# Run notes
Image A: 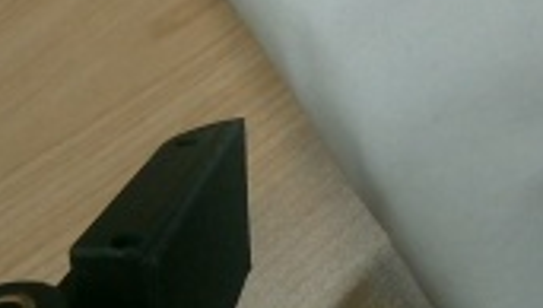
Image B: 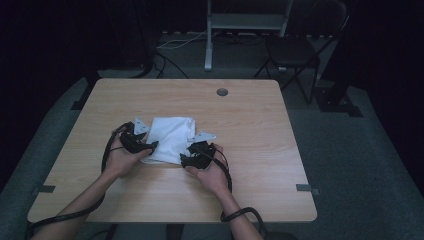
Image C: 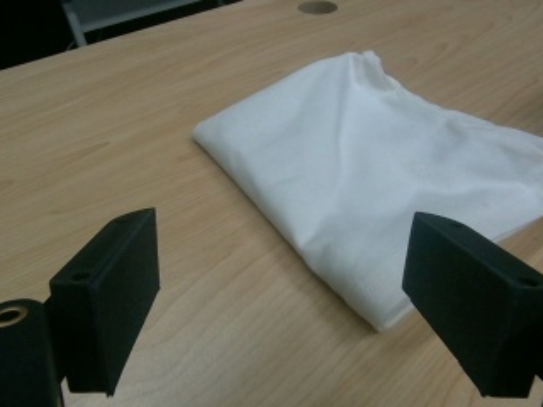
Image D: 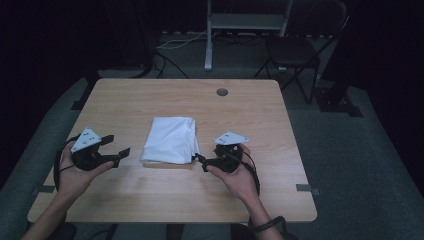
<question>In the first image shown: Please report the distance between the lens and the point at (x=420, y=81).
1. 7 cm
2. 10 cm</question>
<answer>2</answer>
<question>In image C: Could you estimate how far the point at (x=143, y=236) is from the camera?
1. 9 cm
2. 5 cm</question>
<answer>1</answer>
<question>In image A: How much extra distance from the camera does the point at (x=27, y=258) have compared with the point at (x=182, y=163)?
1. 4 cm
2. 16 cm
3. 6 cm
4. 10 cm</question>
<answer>3</answer>
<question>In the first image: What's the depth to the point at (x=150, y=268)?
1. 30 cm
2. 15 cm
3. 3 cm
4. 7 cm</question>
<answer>4</answer>
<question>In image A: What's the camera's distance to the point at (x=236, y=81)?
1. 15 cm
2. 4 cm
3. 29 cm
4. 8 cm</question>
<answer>1</answer>
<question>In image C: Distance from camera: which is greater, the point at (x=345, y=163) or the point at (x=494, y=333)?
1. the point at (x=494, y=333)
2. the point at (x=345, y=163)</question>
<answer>2</answer>
